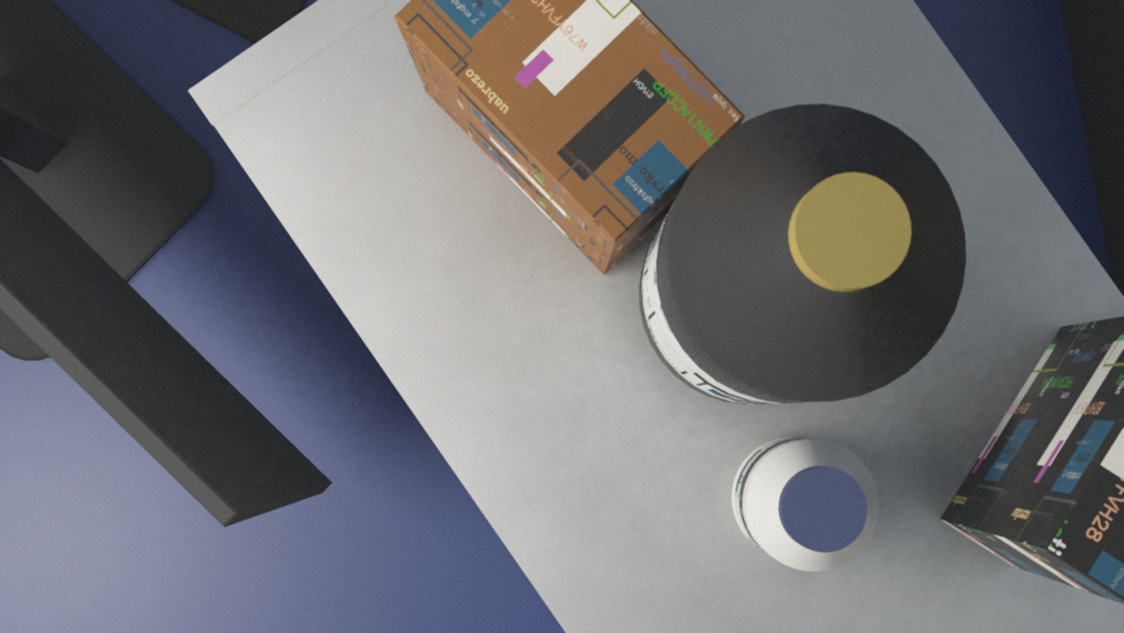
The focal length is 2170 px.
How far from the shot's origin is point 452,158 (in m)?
0.87

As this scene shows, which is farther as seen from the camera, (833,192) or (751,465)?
(751,465)

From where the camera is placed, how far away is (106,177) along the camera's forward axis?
4.244 ft

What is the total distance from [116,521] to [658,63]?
27.27 inches

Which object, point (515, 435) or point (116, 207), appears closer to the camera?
point (515, 435)

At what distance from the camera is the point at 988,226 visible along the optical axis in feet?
2.86

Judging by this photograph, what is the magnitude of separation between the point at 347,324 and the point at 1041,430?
59.8 centimetres

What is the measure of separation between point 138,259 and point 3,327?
3.53 inches

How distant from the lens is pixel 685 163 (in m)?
0.70

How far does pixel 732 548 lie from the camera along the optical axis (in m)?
0.86

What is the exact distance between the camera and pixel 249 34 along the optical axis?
1299 mm

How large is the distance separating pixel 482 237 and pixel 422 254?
0.082 feet

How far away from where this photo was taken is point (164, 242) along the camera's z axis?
1295 millimetres

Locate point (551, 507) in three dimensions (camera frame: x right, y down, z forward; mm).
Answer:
(-4, 76, 865)

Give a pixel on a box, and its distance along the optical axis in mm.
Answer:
(572, 107), 703 mm

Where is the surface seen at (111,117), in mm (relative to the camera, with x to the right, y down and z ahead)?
(-269, -119, 1295)

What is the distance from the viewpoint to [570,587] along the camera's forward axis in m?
0.86

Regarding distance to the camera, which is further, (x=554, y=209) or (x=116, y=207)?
(x=116, y=207)
